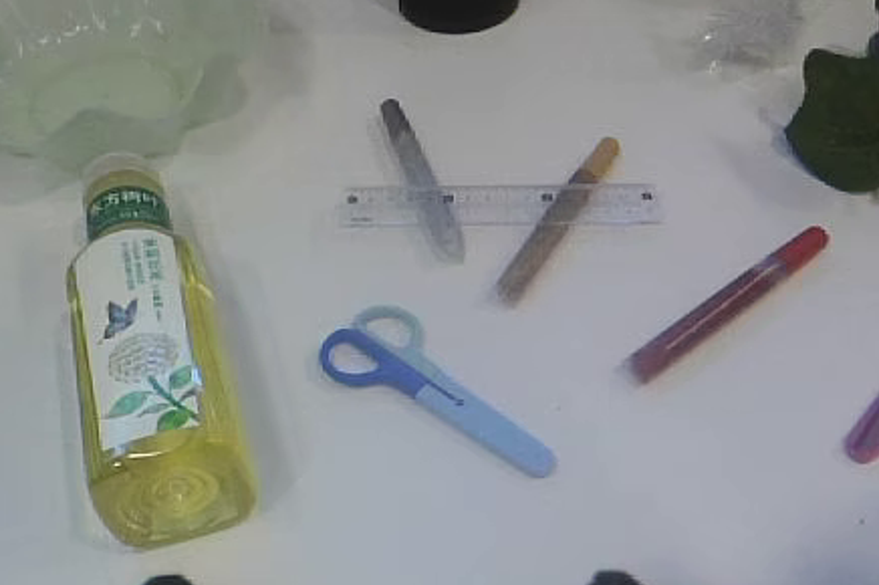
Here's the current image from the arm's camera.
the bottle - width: 0.059m
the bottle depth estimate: 0.387m
